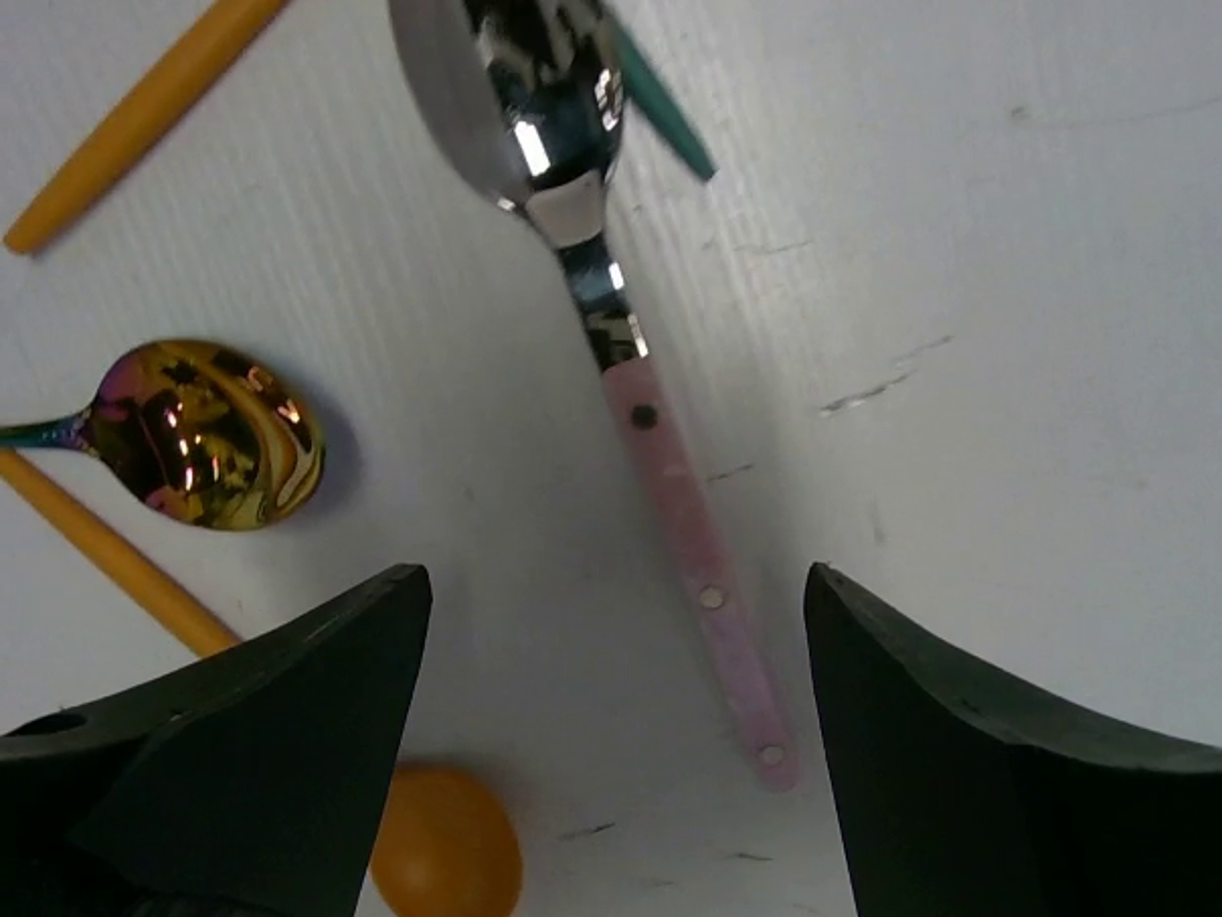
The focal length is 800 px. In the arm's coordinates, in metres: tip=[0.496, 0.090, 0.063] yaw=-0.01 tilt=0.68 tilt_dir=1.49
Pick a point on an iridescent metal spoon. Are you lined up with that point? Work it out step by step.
Iridescent metal spoon: pixel (195, 426)
Where the gripper would land, going straight down: (611, 526)
Gap right in the image ~ -0.085 m
Gap up in the image ~ 0.027 m
Image right, in the arm's axes = (cos(yaw), sin(yaw)) = (cos(-0.01), sin(-0.01)) = (1.000, -0.010)
Image up, in the arm's axes = (-sin(yaw), cos(yaw)) = (0.010, 1.000)
Move = gap right * image right + gap up * image up = -0.085 * (1.000, -0.010) + 0.027 * (0.010, 1.000) = (-0.085, 0.028) m
Target = tip + move = (0.496, 0.090) + (-0.085, 0.028) = (0.411, 0.118) m
Length of the move = sqrt((-0.085)**2 + 0.028**2) = 0.089 m
Lined up (within 0.02 m)? 0.089 >= 0.02, so no
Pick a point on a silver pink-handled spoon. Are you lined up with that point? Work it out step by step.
Silver pink-handled spoon: pixel (514, 79)
Where the gripper would land, going straight down: (611, 526)
Gap right in the image ~ -0.019 m
Gap up in the image ~ 0.096 m
Image right, in the arm's axes = (cos(yaw), sin(yaw)) = (cos(-0.01), sin(-0.01)) = (1.000, -0.010)
Image up, in the arm's axes = (-sin(yaw), cos(yaw)) = (0.010, 1.000)
Move = gap right * image right + gap up * image up = -0.019 * (1.000, -0.010) + 0.096 * (0.010, 1.000) = (-0.018, 0.096) m
Target = tip + move = (0.496, 0.090) + (-0.018, 0.096) = (0.478, 0.186) m
Length of the move = sqrt((-0.018)**2 + 0.096**2) = 0.098 m
Lined up (within 0.02 m)? 0.098 >= 0.02, so no
